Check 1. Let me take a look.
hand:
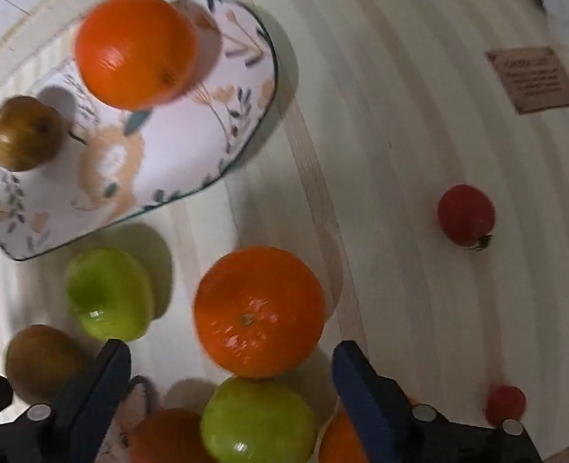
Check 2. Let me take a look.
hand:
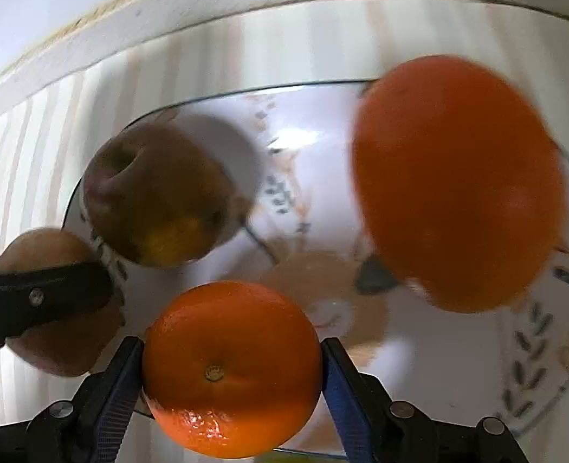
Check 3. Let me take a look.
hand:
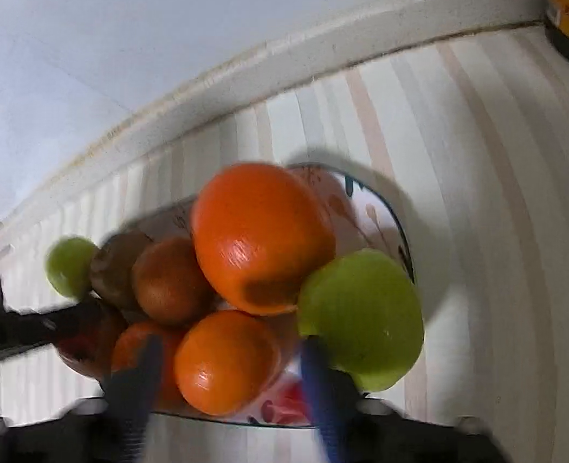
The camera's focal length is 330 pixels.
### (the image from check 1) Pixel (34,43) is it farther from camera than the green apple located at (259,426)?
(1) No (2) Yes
(2)

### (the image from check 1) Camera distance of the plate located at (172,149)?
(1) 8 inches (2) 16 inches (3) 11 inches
(1)

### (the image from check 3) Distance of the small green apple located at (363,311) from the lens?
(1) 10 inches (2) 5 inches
(2)

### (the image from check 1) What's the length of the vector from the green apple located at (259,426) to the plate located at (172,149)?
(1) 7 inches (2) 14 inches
(1)

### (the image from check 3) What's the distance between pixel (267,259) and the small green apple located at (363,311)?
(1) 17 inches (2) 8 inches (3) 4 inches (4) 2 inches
(4)

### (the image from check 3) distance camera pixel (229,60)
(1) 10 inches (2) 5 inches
(1)

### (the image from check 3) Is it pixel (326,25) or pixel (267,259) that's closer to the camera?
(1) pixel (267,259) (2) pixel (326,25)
(1)

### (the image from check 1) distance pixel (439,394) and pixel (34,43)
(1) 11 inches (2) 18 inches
(2)

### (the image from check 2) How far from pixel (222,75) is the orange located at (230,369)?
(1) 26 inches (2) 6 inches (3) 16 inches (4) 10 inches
(2)

